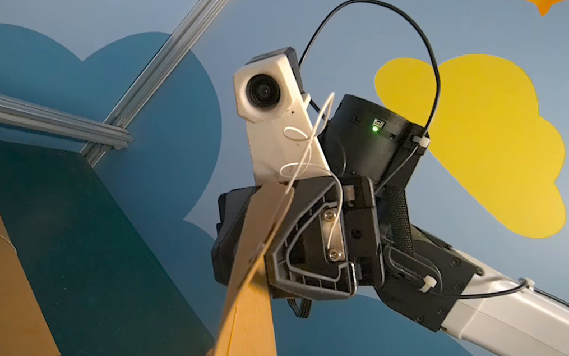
Depth to the spot at pixel x=220, y=39, please. In cm, please. Digits only. -> 75.0
The spot at pixel x=179, y=212 — depth, in cm? Digits only. -> 75.4
How far is the spot at pixel x=180, y=22 away from the spot at pixel x=444, y=87, in cm? Digits only. -> 48.8
I'm wondering how far the spot at pixel x=566, y=98 is from the spot at pixel x=102, y=94. In cm, please. Digits only. -> 77.3
please estimate depth for the spot at pixel x=566, y=98
In cm, please. Digits only. -> 66.8
Let me know the depth of the spot at pixel x=444, y=87. In cm, please. Digits only. -> 69.2
